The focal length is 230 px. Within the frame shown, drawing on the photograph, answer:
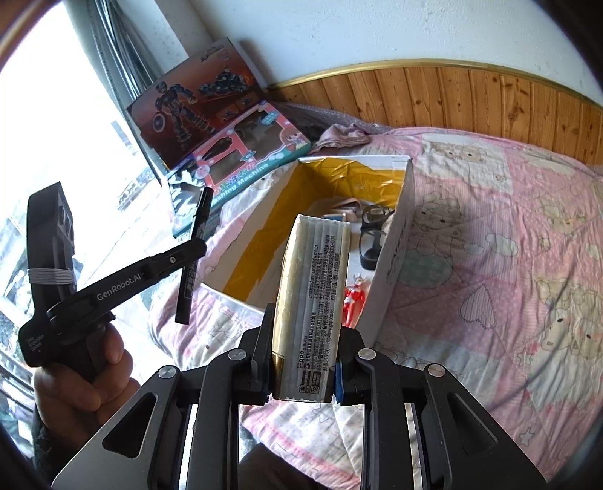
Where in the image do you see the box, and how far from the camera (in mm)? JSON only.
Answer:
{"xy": [396, 241], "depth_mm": 271}

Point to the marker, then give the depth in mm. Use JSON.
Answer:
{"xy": [186, 291], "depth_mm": 184}

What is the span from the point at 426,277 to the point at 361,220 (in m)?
0.173

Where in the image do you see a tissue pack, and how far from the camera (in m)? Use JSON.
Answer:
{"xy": [314, 294], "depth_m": 0.085}

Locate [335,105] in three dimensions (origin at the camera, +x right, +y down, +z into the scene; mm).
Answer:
(124, -481, 662)

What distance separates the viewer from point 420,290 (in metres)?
0.305

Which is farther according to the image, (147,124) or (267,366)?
(147,124)

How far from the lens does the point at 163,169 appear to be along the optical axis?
77.2cm

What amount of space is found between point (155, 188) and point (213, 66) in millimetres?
4599

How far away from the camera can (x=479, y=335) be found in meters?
0.223

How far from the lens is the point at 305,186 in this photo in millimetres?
473

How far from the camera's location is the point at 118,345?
0.397ft

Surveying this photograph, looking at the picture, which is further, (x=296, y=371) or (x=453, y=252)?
(x=453, y=252)

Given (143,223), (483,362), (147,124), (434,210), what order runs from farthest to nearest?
1. (143,223)
2. (147,124)
3. (434,210)
4. (483,362)

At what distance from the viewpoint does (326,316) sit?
83 mm

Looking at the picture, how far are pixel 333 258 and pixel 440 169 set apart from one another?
503mm

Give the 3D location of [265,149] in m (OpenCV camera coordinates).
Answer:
(-0.097, -0.297, 0.635)

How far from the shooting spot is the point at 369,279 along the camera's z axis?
348 mm

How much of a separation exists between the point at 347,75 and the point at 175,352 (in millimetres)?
852

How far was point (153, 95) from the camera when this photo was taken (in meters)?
0.556
